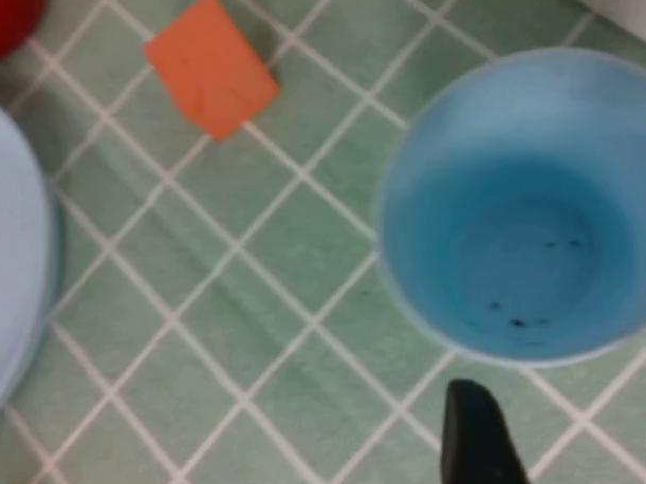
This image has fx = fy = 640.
Q: what depth is the point at x=436, y=396 at
Options: 264 mm | 453 mm
A: 264 mm
Q: Kindly provide the distance between the point at x=436, y=396 and the point at x=272, y=67.
Options: 167 mm | 307 mm | 90 mm
A: 167 mm
Q: which of the point at x=465, y=16 and the point at x=97, y=78 does the camera see from farther away
Options: the point at x=97, y=78 | the point at x=465, y=16
A: the point at x=97, y=78
Q: Guess how far the point at x=272, y=67 is from the lens.
Options: 302 mm | 654 mm
A: 302 mm
Q: Does the point at x=316, y=44 lie beyond 500 mm of the camera?
Options: Yes | No
A: No
Q: Looking from the camera, how much further away is the point at x=232, y=462 than the point at x=496, y=302?
Options: 37 mm | 18 mm
A: 37 mm
